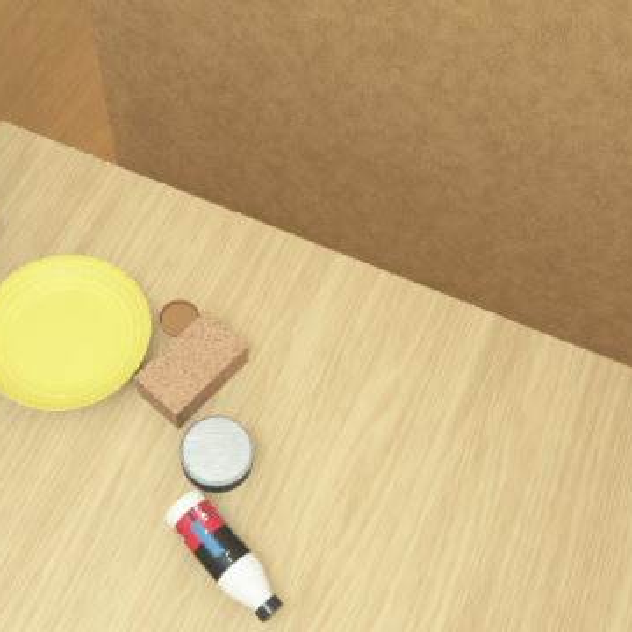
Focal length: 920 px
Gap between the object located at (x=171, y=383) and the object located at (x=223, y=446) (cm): 1.6
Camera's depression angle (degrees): 61
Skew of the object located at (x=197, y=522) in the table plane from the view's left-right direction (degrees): 47
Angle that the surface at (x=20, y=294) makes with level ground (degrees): 23
